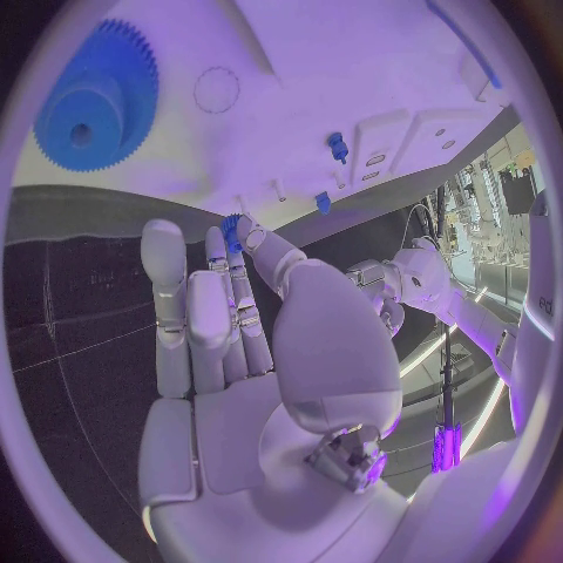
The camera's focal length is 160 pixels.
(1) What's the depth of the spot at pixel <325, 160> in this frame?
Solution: Around 138 mm
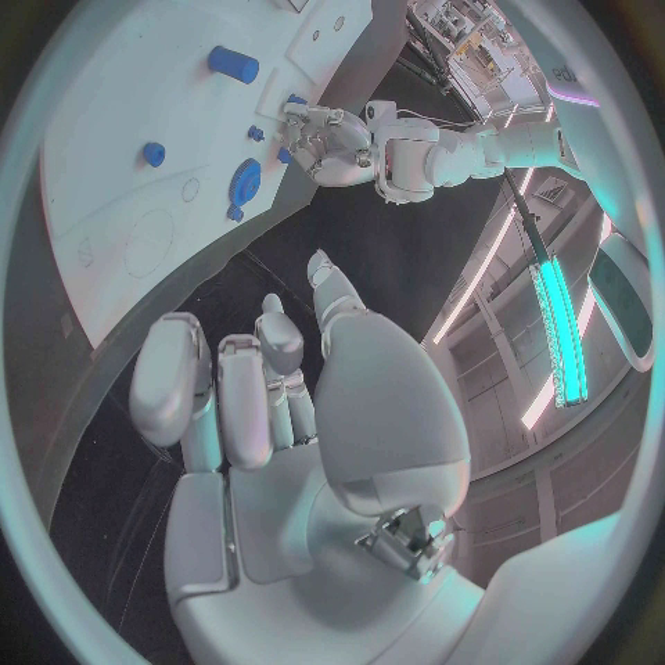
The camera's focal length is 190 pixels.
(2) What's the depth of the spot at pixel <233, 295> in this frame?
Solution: Around 723 mm
